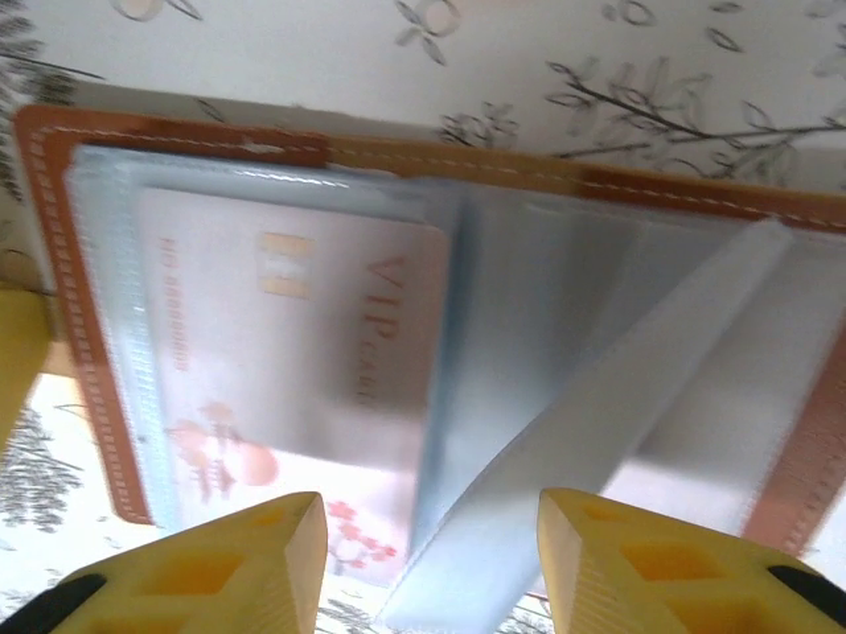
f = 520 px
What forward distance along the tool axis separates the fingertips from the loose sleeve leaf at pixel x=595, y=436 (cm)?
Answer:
About 1.2 centimeters.
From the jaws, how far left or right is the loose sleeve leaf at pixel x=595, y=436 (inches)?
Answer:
1.3 inches right.
